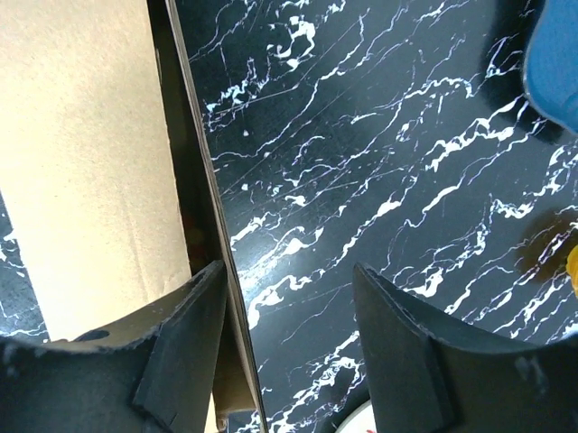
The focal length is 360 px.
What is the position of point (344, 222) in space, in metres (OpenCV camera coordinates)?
(0.054, 0.002, 0.370)

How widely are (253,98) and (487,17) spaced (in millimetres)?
249

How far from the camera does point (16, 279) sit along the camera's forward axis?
29.8cm

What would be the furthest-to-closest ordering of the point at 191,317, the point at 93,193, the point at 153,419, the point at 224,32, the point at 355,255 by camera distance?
the point at 355,255 > the point at 224,32 > the point at 93,193 > the point at 191,317 > the point at 153,419

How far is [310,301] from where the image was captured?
38.8 cm

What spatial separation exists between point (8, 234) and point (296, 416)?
36.1 cm

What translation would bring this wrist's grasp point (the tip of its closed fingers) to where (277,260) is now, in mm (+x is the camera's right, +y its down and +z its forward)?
(-13, 21, 212)

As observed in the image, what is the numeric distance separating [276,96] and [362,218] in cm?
15.2

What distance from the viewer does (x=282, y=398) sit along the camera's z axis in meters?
0.418

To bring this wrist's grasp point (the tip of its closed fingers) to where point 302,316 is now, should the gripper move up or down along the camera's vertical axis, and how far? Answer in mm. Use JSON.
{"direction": "down", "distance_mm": 86}

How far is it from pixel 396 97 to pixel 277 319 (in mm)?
260

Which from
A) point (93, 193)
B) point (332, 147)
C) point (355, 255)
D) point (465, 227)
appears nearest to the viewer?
point (93, 193)

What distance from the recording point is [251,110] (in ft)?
1.020

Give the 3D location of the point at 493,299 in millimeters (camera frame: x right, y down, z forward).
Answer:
(268, 105, 468)

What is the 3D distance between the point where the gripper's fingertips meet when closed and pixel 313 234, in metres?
0.217

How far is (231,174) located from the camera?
32.3 centimetres

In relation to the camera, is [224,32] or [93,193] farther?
[224,32]

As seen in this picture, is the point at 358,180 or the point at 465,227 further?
the point at 465,227

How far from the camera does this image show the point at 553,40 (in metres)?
0.363

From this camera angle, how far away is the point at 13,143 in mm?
116

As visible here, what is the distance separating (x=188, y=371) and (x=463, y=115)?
381 mm

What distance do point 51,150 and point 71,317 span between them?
66 millimetres

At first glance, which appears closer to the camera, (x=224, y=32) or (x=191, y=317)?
(x=191, y=317)

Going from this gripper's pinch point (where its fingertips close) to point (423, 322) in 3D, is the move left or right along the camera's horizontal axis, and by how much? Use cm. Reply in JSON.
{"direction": "right", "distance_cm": 3.2}

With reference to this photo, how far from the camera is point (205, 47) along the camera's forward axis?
0.938 ft

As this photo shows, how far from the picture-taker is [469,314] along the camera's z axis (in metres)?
0.464

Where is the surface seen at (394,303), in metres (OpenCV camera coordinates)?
(0.027, 0.022, 0.095)
